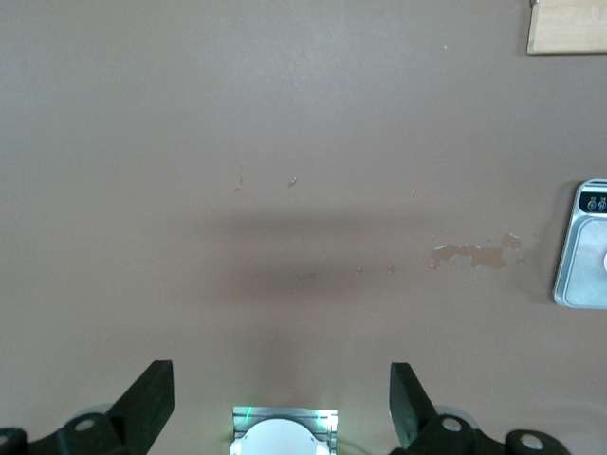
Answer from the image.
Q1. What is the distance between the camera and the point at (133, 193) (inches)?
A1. 22.8in

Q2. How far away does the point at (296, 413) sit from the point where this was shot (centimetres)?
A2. 68.5cm

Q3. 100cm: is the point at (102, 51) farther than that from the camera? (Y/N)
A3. N

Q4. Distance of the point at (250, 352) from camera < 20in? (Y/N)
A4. N

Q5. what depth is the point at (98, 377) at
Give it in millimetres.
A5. 678mm

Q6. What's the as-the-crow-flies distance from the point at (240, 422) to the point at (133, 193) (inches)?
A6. 18.2in

